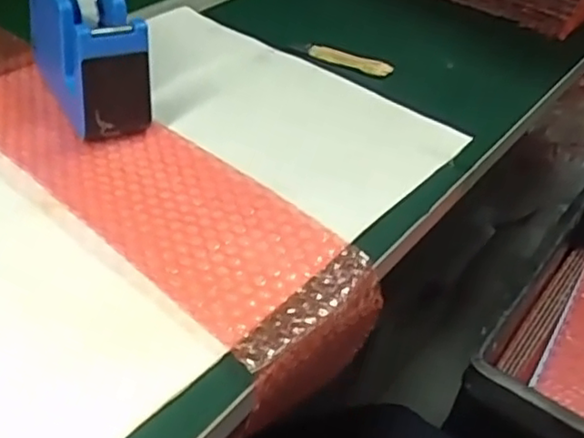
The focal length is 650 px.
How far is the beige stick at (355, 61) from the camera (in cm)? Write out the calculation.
Edges: (307, 50), (392, 73)
Actual size ~ 7.2 cm
Size in the image = sqrt((392 - 307)**2 + (73 - 50)**2) = 88 px
Depth = focal length * actual size / size in the image = 650 * 7.2 / 88 = 53.2 cm
